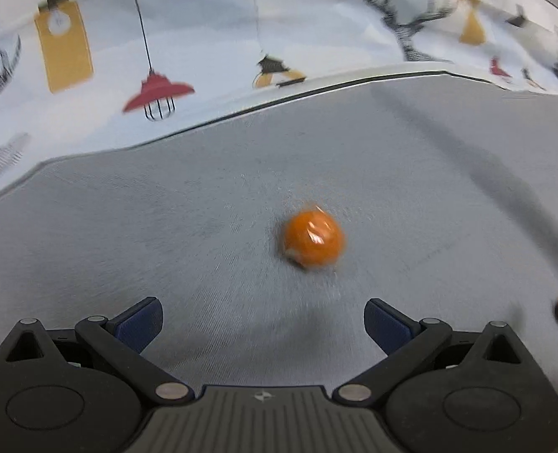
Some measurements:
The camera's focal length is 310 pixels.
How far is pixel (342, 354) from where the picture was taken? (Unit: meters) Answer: Depth: 0.177 meters.
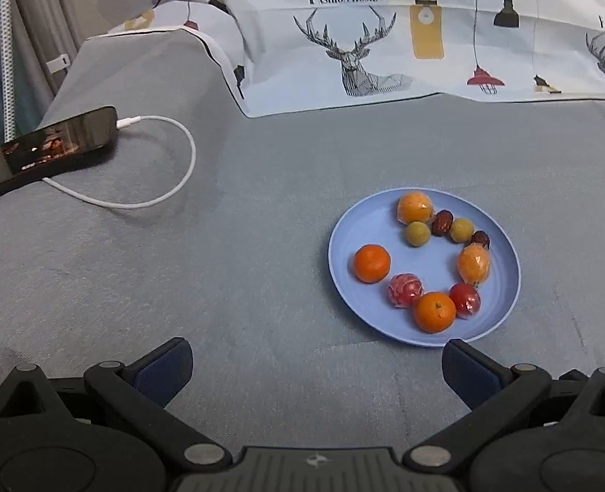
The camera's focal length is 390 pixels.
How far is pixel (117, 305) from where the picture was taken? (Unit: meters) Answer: Depth: 0.243 meters.
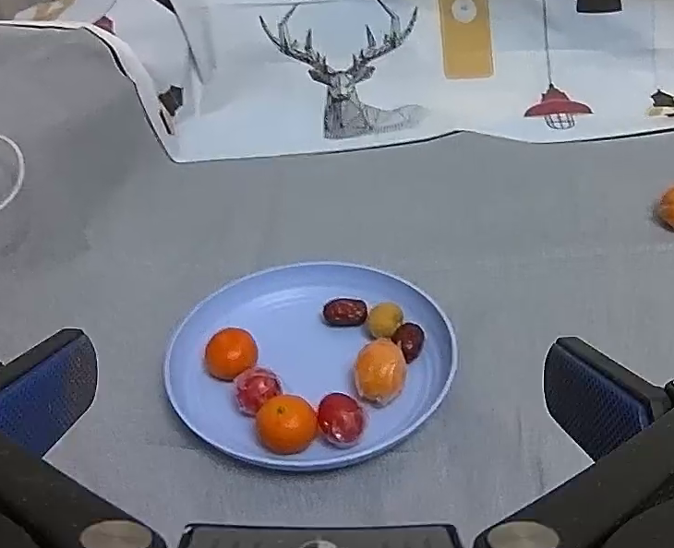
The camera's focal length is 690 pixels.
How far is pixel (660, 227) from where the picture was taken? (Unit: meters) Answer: Depth: 0.575 meters.
